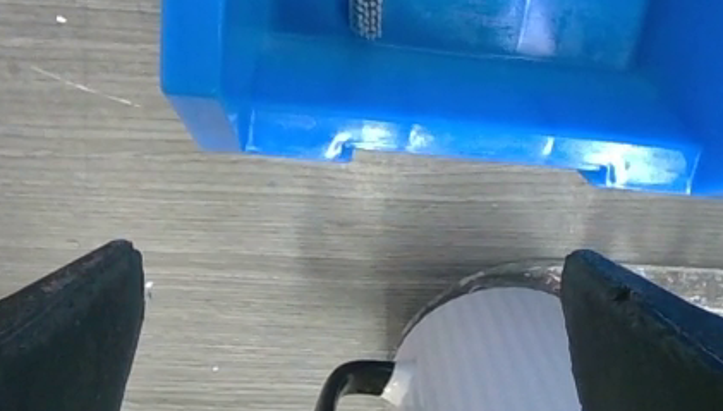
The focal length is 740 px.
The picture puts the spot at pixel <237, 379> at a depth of 30.5 cm.
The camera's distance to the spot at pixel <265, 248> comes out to 27.8 cm.
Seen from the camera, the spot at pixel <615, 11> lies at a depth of 24.0 cm.
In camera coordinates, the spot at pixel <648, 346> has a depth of 10.4 cm.
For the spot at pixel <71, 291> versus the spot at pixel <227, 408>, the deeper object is the spot at pixel <227, 408>.
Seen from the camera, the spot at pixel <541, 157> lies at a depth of 20.5 cm.
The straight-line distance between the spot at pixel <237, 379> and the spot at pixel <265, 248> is 6.2 cm.
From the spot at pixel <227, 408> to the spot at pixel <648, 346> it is 23.7 cm.
